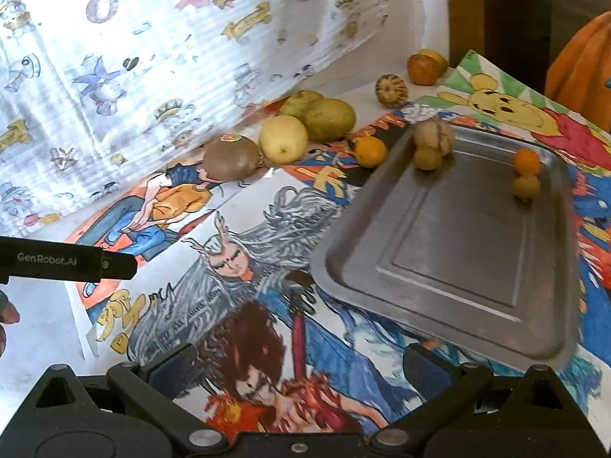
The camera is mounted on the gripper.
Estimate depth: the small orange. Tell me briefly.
Depth: 10.1 inches.
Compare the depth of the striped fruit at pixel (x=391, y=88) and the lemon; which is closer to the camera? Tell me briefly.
Closer: the lemon
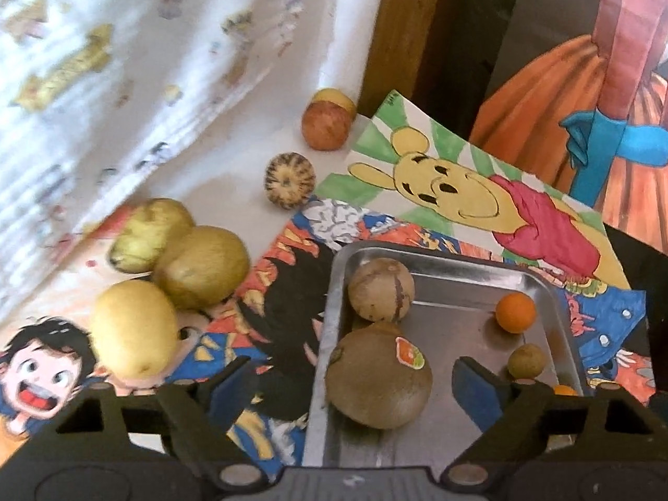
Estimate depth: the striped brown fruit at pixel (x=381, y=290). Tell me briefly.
Depth: 10.1 inches.
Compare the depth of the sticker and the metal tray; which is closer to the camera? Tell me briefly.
Closer: the sticker
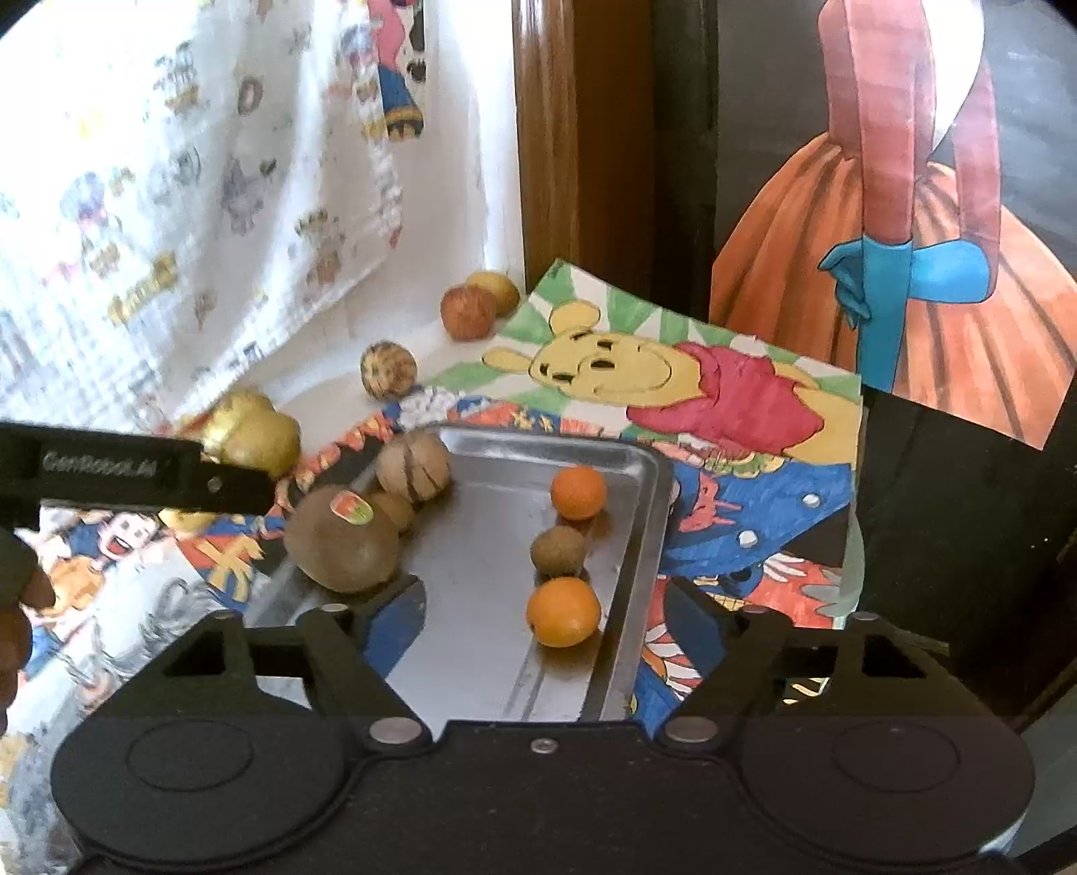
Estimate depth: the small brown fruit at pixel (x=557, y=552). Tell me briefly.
Depth: 10.0 inches.
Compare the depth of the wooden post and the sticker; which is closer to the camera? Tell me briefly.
Closer: the sticker
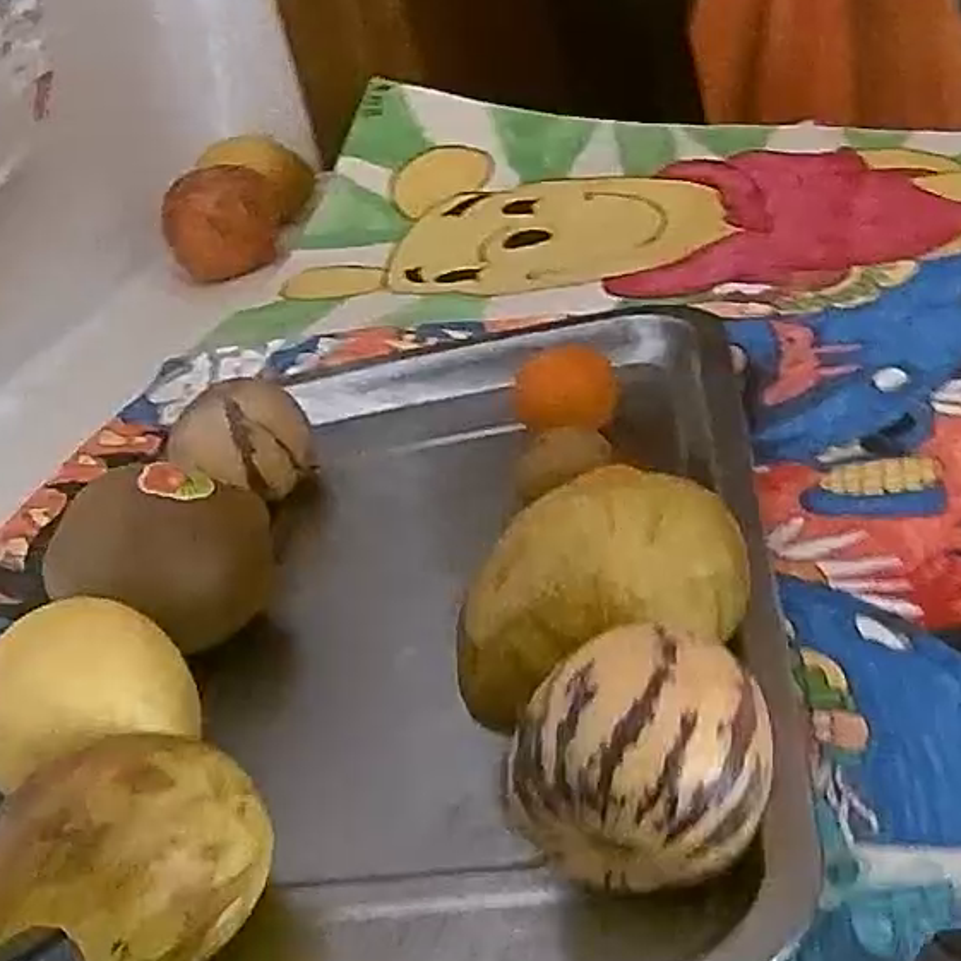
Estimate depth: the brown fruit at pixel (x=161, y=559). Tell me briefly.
Depth: 13.0 inches.
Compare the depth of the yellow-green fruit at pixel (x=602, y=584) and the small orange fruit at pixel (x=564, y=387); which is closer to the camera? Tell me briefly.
Closer: the yellow-green fruit
